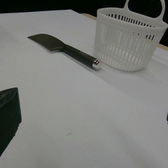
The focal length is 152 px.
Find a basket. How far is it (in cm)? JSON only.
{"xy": [129, 38], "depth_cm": 26.0}
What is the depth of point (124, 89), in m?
0.264
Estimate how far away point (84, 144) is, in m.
0.175
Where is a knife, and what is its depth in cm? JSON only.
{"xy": [64, 47], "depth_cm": 34.5}
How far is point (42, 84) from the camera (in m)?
0.251
